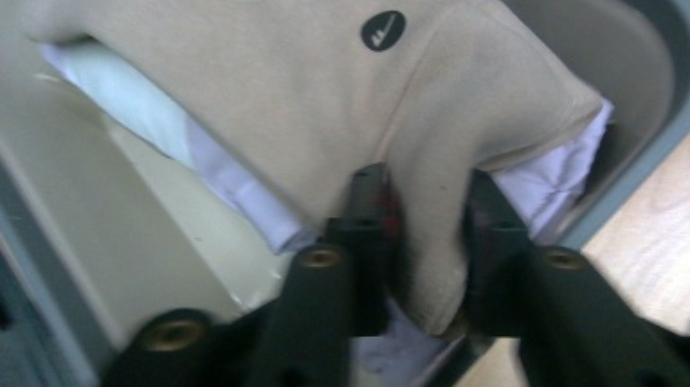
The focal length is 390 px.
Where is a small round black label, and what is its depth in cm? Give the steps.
Location: (382, 27)
Edges: (367, 46), (400, 13)
Size in pixels = √((400 − 367)² + (46 − 13)²) = 47 px
True size ≈ 1.4 cm
Distance from the camera = focal length × true size ÷ size in pixels = 390 × 1.4 ÷ 47 = 11.6 cm
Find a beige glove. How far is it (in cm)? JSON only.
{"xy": [332, 83], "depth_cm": 10.9}
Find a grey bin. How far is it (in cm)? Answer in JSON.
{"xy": [617, 18], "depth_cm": 12.0}
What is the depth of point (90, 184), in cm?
18.2
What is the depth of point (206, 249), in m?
0.207
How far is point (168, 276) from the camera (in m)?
0.172
